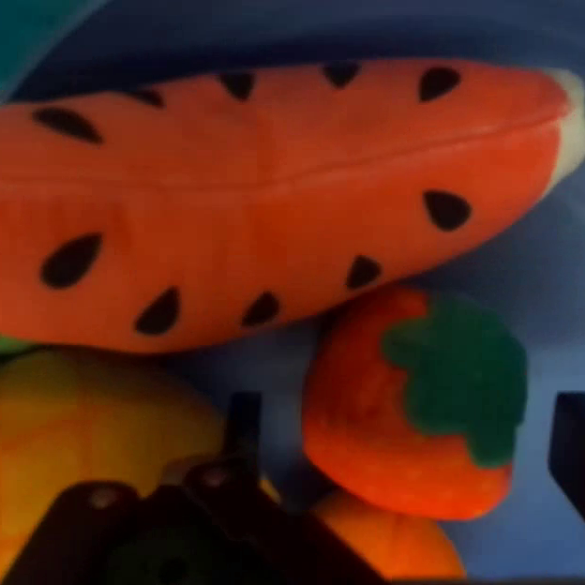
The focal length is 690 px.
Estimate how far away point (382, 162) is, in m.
0.132
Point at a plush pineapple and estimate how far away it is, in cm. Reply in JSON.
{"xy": [47, 469], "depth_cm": 14.3}
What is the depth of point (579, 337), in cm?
19.1
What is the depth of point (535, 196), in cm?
14.6
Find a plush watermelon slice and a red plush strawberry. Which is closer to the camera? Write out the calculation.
Plush watermelon slice: pixel (253, 206), depth ~ 12.6 cm
Red plush strawberry: pixel (366, 423), depth ~ 16.2 cm
Compare the depths: 12.6 < 16.2
Closer: plush watermelon slice
